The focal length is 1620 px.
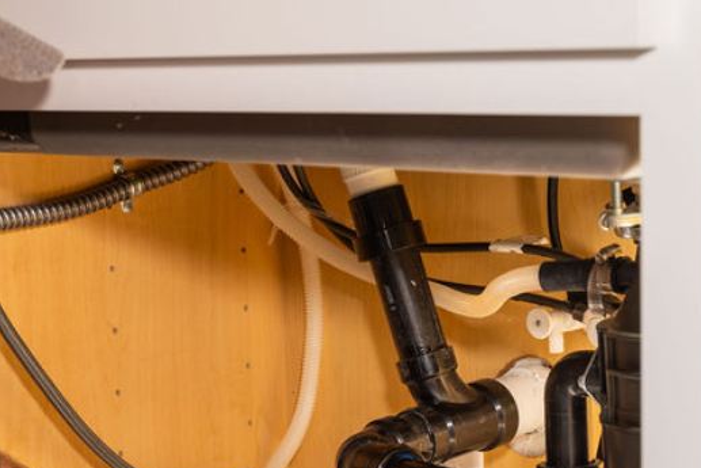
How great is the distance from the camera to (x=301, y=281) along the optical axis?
5.90 ft

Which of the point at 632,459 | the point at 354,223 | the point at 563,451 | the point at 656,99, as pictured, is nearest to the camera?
the point at 656,99

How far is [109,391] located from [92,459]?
0.07m

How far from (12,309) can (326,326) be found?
34cm

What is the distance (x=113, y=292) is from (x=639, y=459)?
2.87ft

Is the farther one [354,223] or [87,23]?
[354,223]

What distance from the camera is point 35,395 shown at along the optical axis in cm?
162

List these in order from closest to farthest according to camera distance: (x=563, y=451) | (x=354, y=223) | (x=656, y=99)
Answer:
(x=656, y=99) → (x=563, y=451) → (x=354, y=223)

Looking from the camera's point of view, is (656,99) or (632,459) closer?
(656,99)

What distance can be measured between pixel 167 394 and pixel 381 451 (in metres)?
0.51

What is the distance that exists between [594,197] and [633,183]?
0.28 metres

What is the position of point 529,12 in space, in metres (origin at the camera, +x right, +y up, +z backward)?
(0.09, 0.11, -0.79)

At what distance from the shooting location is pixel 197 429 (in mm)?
1769

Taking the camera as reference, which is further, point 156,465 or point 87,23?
point 156,465

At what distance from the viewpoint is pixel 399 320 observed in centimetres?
138

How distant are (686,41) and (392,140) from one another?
8.9 inches

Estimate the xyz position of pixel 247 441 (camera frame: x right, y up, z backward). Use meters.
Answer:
(-0.12, -0.23, -1.82)

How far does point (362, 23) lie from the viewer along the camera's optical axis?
0.86 m

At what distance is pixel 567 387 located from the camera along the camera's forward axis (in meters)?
1.21

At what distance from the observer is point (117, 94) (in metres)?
0.99

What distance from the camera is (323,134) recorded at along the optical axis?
96 centimetres

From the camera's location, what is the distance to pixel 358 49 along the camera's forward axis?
861 millimetres

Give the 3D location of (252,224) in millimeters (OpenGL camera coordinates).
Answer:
(-108, 10, -1795)
